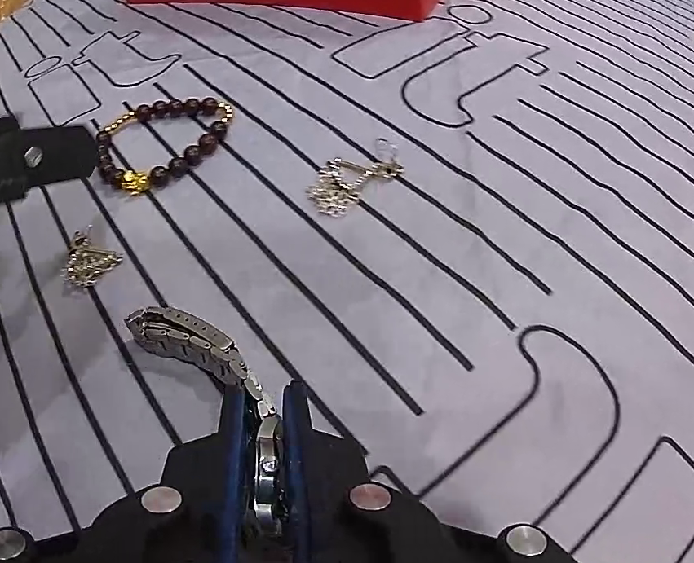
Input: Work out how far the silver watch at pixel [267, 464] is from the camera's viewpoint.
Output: The camera is 0.098 metres from the silver watch at pixel [267, 464].
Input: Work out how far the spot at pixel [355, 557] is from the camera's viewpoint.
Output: The camera is 0.065 metres from the spot at pixel [355, 557].
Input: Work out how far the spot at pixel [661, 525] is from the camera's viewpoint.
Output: The camera is 0.102 metres from the spot at pixel [661, 525].
